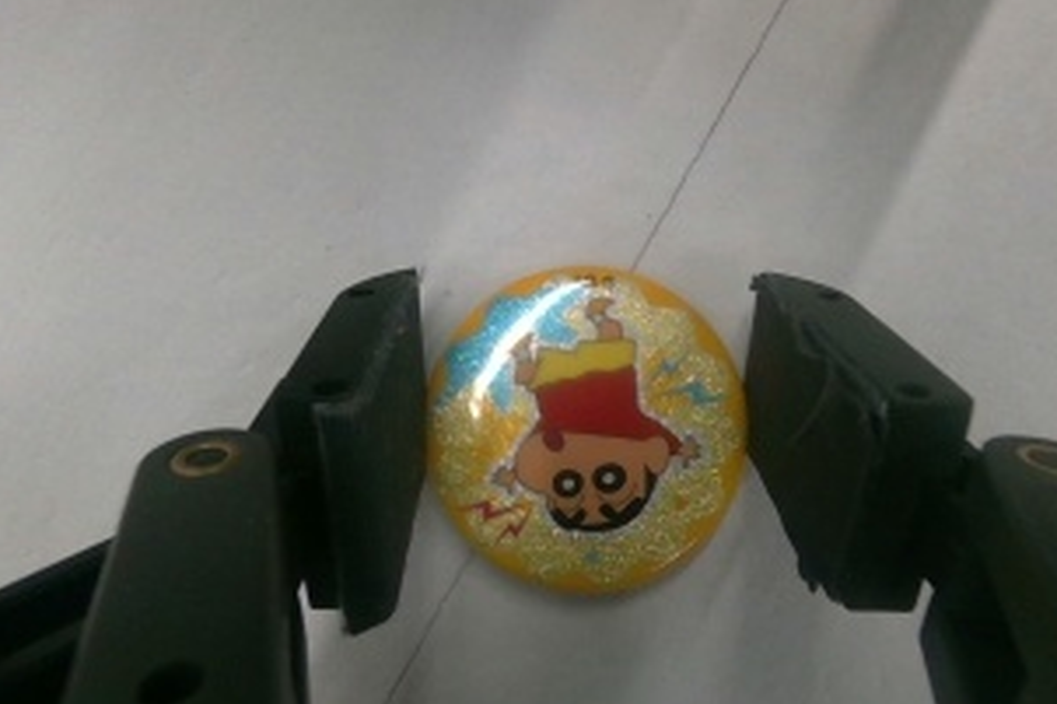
Input: For my lab report, what is the width of the round badge?
Output: 1.5 inches
Input: Need depth of the round badge from the camera.
Output: 3.7 inches
